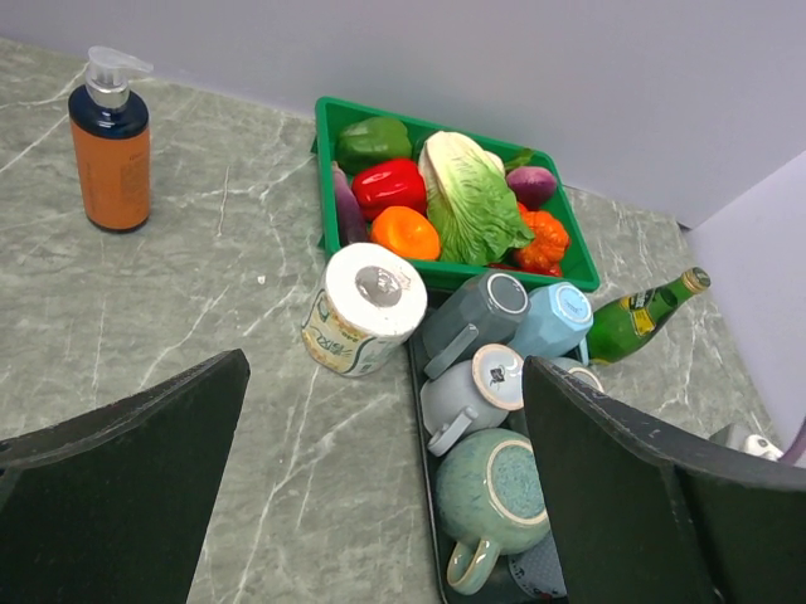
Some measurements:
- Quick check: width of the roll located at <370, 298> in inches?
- roughly 4 inches
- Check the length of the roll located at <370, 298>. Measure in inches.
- roughly 5 inches
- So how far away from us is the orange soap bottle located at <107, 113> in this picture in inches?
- roughly 15 inches
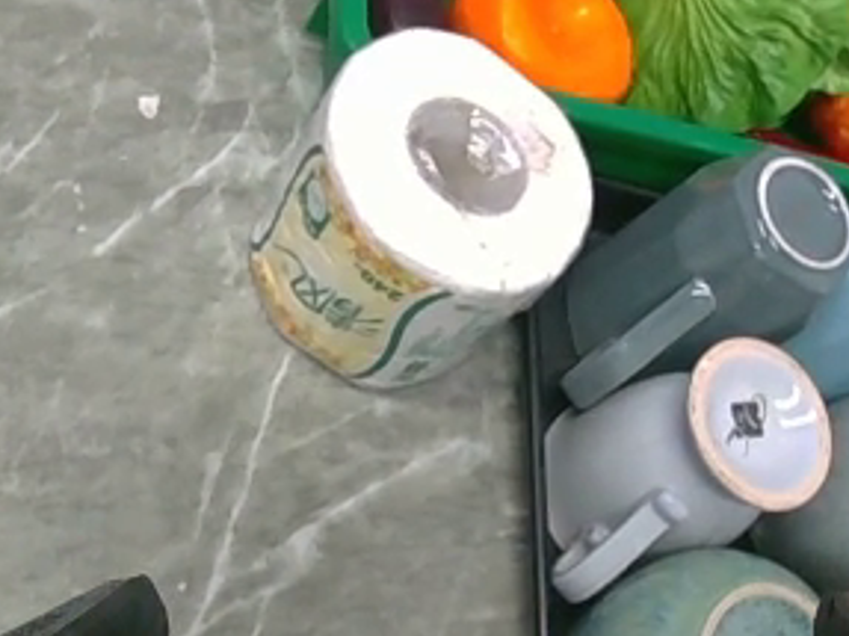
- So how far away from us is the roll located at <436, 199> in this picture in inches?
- roughly 15 inches
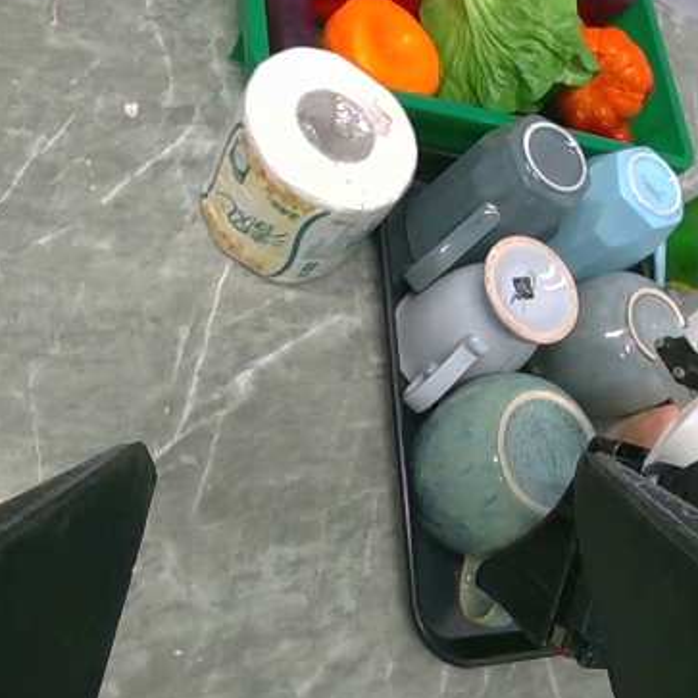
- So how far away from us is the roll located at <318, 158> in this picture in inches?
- roughly 15 inches
